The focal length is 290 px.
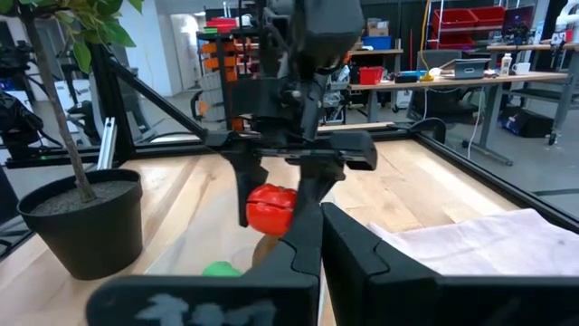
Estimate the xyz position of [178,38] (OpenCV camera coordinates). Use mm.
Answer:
(-1829, -2040, 4716)

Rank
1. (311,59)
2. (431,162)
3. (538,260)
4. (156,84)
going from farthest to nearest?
1. (156,84)
2. (431,162)
3. (538,260)
4. (311,59)

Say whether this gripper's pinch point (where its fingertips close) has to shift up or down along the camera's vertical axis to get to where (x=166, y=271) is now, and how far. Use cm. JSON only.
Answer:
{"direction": "down", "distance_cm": 10.8}

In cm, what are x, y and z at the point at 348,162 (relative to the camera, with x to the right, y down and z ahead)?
(5.7, -0.2, 28.9)

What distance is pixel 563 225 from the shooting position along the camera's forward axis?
364mm

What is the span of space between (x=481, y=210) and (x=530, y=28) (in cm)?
412.1

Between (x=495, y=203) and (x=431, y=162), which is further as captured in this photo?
(x=431, y=162)

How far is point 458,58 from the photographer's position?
2711 millimetres

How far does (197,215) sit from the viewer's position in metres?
0.46

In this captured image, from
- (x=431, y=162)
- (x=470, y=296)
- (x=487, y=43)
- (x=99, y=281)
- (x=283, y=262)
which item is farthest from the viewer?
(x=487, y=43)

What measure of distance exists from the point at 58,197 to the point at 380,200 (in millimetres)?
445

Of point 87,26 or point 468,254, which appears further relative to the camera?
point 468,254

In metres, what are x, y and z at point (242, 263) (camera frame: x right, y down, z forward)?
(-0.060, 0.120, 0.352)

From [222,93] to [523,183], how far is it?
266.3 centimetres

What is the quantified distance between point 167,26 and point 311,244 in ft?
17.82

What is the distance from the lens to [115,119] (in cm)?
68.5

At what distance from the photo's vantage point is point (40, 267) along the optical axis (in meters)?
0.36

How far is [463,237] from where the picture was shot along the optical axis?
35.2 centimetres

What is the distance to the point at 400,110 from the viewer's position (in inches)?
147.10

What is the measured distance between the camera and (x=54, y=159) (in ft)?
2.33

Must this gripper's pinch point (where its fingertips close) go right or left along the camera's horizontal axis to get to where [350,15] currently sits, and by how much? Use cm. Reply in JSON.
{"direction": "right", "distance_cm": 3.8}

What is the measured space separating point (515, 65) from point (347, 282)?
338.9cm

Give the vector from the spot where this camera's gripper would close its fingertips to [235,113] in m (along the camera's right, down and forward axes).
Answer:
(-0.060, -0.063, 0.151)

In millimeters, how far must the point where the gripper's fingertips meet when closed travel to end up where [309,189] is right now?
163

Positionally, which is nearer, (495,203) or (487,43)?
(495,203)

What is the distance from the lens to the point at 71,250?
1.022 feet

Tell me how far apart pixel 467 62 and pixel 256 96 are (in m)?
2.75
